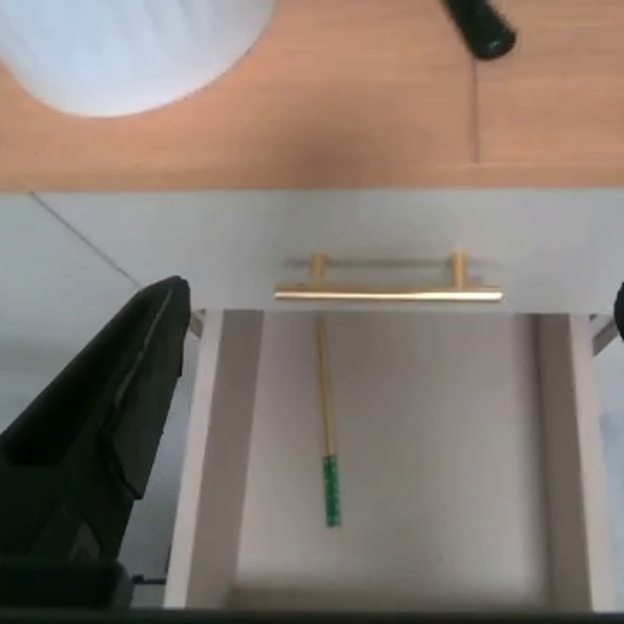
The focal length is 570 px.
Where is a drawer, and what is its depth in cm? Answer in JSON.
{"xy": [468, 531], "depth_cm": 57.4}
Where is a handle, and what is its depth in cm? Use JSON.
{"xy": [455, 293], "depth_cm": 34.7}
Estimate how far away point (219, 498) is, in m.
0.538
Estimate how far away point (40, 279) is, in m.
0.374
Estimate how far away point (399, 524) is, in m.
0.585
